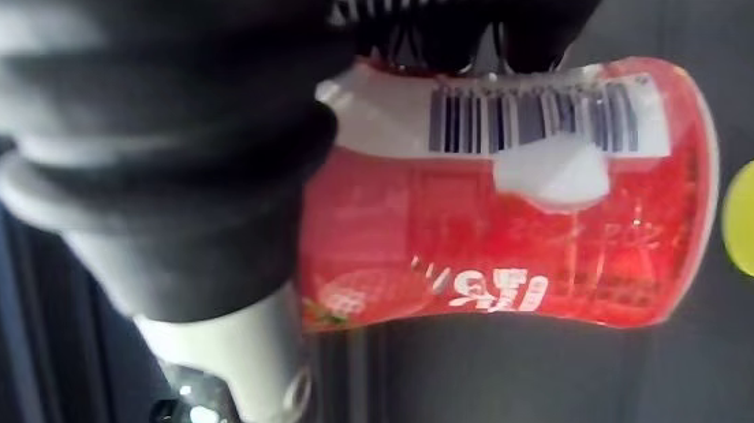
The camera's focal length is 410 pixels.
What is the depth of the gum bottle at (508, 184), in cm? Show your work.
Physical size ~ 5.0 cm
Edge pixels: (507, 77), (510, 311)
Size in the image = sqrt((510 - 507)**2 + (311 - 77)**2) = 234 px
Distance = focal length * physical size / size in the image = 410 * 5.0 / 234 = 8.8 cm
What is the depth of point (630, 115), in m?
0.08
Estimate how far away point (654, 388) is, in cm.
43.1
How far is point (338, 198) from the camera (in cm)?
7.7
